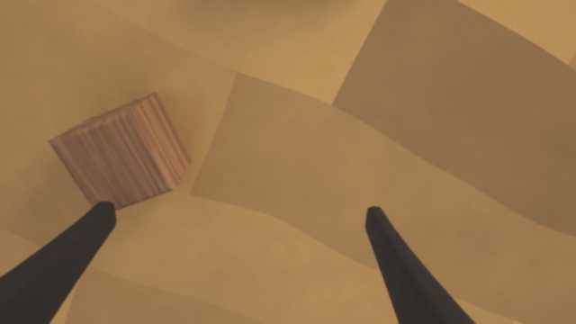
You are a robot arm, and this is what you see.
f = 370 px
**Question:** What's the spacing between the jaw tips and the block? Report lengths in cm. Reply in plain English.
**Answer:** The distance from the fingertips to the block is 4.1 centimetres.

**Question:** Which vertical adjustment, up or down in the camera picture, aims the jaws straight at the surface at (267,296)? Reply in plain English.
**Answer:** In this camera frame, the fingers aim at the surface at (267,296) once they move down.

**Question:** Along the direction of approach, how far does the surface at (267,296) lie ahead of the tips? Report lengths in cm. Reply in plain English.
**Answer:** The approach depth from the fingertips to the surface at (267,296) is about 3.4 centimetres.

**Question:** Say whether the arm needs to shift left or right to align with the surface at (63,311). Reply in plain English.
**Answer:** The surface at (63,311) is positioned to the gripper's left.

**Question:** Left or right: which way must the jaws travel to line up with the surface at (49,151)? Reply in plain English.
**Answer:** Relative to the gripper, the surface at (49,151) is on the left.

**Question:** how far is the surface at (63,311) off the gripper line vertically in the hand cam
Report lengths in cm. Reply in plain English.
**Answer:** In the gripper frame, the vertical correction needed to align with the surface at (63,311) is 7.0 centimetres down.

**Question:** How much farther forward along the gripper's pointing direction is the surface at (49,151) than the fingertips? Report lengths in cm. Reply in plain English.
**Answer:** The gripper's remaining advance to be level with the surface at (49,151) is 3.3 centimetres.

